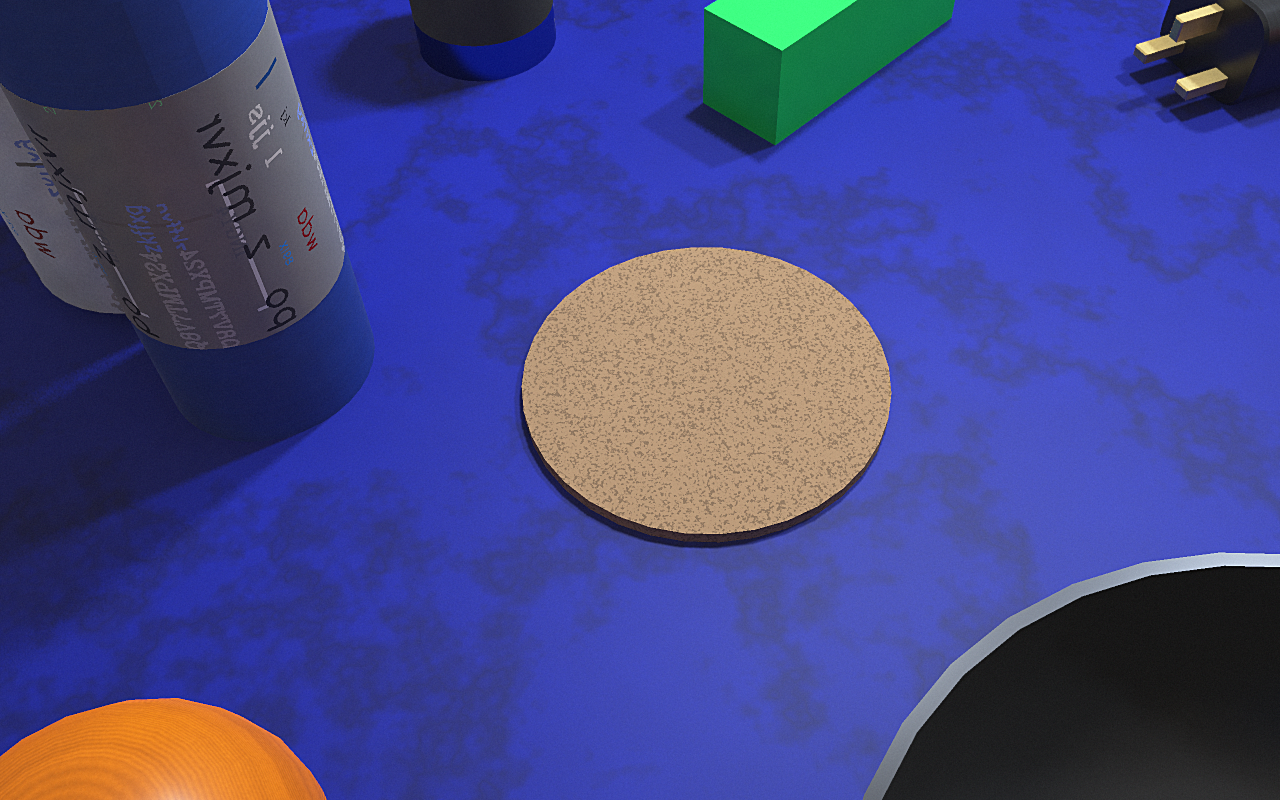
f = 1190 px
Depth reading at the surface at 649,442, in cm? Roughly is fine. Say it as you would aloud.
thirty-two centimetres
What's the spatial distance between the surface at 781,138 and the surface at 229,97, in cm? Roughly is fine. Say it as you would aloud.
twenty centimetres
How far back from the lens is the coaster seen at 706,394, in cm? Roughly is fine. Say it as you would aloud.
thirty-three centimetres
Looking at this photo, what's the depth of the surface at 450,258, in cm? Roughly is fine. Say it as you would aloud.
thirty-eight centimetres
